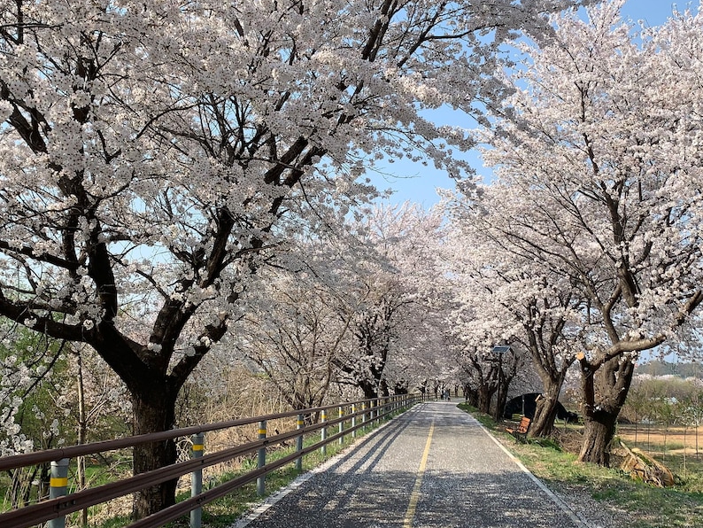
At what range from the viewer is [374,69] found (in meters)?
8.42

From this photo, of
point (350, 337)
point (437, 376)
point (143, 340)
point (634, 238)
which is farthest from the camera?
point (437, 376)

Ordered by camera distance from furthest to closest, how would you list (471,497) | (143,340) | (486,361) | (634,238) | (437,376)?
(437,376) > (486,361) > (143,340) > (634,238) > (471,497)

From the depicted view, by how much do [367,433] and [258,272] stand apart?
13744 mm

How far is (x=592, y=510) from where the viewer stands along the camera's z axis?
10520mm

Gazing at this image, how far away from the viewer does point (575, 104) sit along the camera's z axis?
58.4ft

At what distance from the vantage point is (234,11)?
827cm

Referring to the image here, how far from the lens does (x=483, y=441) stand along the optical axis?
2288cm

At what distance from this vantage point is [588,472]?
15.8 m

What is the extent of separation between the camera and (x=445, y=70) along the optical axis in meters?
9.71

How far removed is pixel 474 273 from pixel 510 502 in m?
17.5

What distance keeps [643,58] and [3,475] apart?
68.4ft

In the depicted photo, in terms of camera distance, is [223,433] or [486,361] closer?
[223,433]

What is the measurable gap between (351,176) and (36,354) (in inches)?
233

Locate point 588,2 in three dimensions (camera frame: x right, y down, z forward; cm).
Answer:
(368, -408, 1007)

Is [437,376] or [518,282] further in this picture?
[437,376]

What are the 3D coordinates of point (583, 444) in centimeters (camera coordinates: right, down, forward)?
(691, 538, 1923)

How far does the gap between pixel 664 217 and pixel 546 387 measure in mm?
12820

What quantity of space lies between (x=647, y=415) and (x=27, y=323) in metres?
51.2

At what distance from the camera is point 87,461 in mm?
20540

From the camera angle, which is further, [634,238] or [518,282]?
[518,282]

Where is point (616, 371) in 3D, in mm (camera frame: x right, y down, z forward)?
(7593, 3093, 18578)

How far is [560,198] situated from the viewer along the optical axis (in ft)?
61.0
